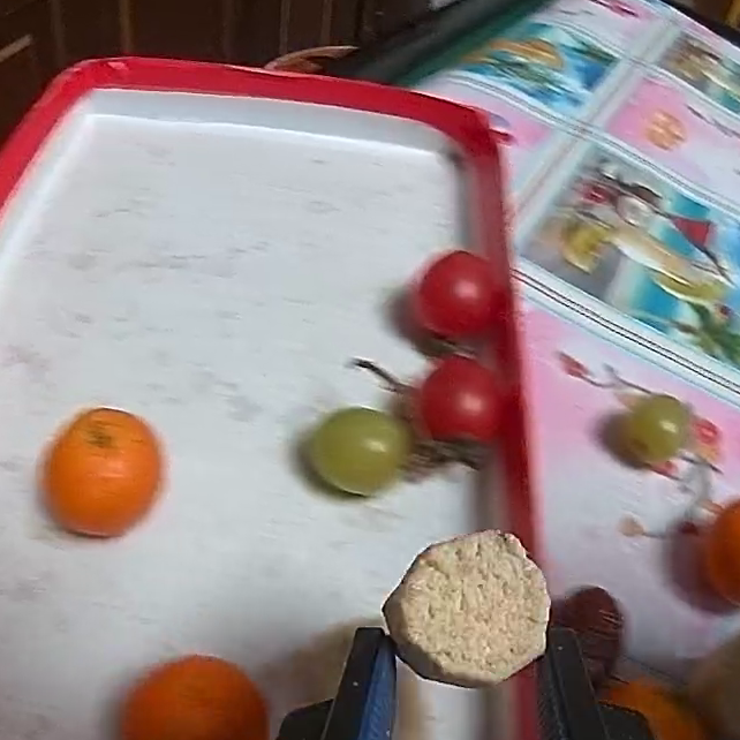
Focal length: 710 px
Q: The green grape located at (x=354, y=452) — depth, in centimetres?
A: 19.5 cm.
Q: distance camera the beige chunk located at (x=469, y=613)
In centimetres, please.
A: 11.3 cm.
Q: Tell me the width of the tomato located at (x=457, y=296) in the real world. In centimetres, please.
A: 2.9 cm.
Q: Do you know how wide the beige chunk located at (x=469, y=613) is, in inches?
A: 1.0 in.
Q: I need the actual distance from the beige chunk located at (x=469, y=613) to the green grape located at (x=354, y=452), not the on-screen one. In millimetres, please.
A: 92 mm.
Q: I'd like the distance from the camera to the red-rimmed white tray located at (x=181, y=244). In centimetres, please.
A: 24.5 cm.
